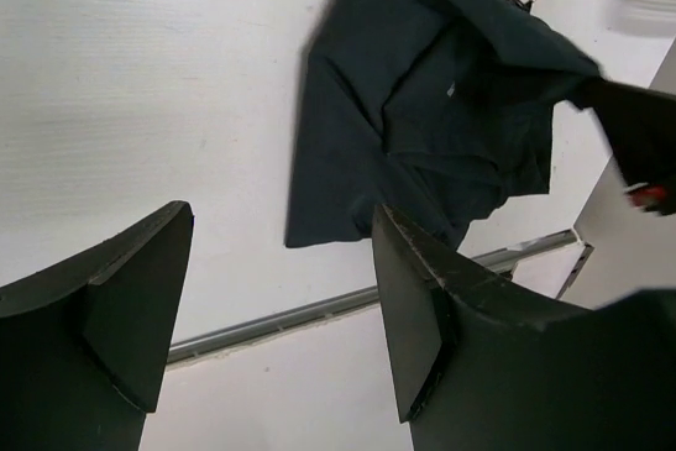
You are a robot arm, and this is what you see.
hmm, the cloth at (434, 83)... left of my hand or right?
1) right
2) left
1
how far till the fingertips are even with the cloth at (434, 83)
1) 35 centimetres
2) 14 centimetres
3) 22 centimetres
3
